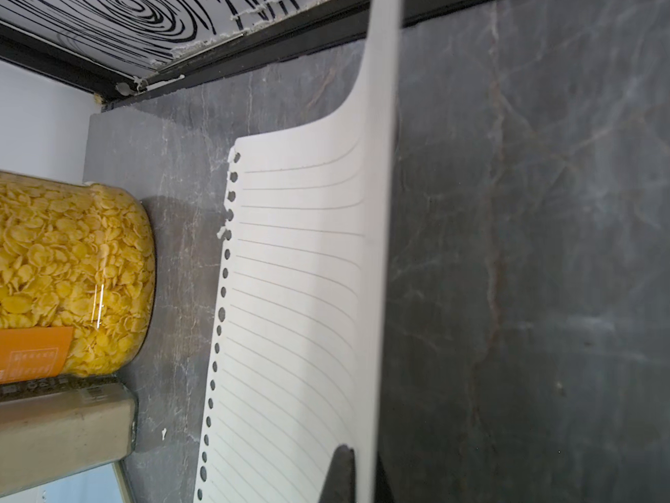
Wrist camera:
If the white spiral notepad were nudged slightly to the right from the camera's view, would the white spiral notepad and the corn-flake jar end up closer together or further apart?
Further apart
To touch the corn-flake jar and then the white spiral notepad, should the gripper travel to the right or left?
Right
Rotate this image 180 degrees: would the corn-flake jar then appear higher than the white spiral notepad?
No
In top-left-origin pixel coordinates, would checking whether the y of the white spiral notepad exceeds the y of the corn-flake jar return true?
Yes
